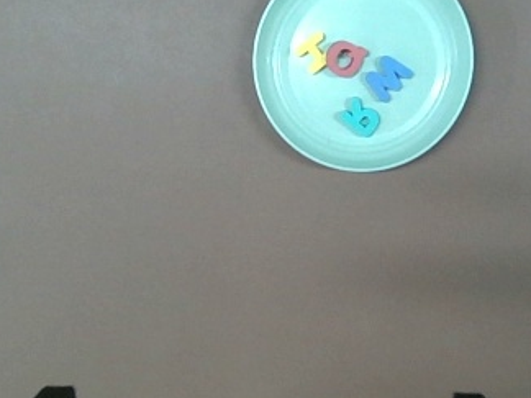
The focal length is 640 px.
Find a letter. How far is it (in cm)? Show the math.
Position in the image: (382, 82)
Edges: (372, 94), (399, 63)
Apparent size = √((399 − 372)² + (94 − 63)²) = 41 px
True size ≈ 3.8 cm
Distance = focal length × true size / apparent size = 640 × 3.8 / 41 = 59.3 cm
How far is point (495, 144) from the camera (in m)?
0.61
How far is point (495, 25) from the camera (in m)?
0.59
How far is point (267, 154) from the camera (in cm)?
61.8
